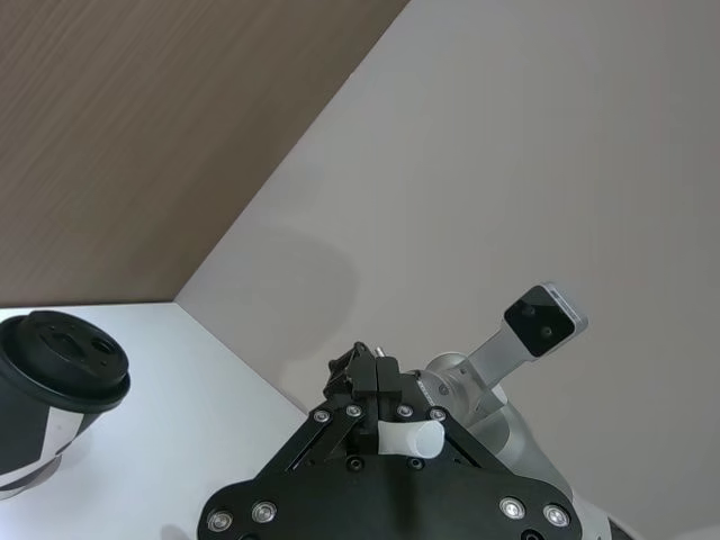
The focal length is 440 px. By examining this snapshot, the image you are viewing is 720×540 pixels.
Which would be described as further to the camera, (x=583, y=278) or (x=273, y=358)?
(x=273, y=358)

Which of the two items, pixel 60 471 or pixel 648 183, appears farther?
pixel 648 183

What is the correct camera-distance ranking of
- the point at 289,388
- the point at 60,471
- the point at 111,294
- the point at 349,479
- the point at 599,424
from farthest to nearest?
the point at 289,388 > the point at 599,424 > the point at 111,294 > the point at 60,471 > the point at 349,479

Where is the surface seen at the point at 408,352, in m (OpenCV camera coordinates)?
(0.086, 0.138, 0.765)

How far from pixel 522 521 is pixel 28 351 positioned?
287 millimetres

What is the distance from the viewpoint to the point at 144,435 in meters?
0.443

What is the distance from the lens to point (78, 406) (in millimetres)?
273

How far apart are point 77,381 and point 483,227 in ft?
1.990

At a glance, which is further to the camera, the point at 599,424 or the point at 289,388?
the point at 289,388

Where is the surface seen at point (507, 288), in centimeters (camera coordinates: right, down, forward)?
(24.4, 2.6, 72.6)

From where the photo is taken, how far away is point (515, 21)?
695mm

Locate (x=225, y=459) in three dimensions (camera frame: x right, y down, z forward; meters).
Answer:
(-0.153, 0.215, 0.506)

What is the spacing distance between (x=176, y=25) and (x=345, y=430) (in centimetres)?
40.7

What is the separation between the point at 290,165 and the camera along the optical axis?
0.782m

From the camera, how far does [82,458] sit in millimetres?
365

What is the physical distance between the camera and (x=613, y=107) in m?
0.671

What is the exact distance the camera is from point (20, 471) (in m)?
0.280

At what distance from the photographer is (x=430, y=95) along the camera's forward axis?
2.388 ft

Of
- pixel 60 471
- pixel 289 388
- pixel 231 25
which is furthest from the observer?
pixel 289 388

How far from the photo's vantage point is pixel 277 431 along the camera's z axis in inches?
26.22

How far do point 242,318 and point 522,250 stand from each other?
501mm

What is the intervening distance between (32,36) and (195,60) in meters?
0.165

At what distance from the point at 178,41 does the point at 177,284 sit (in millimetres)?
480
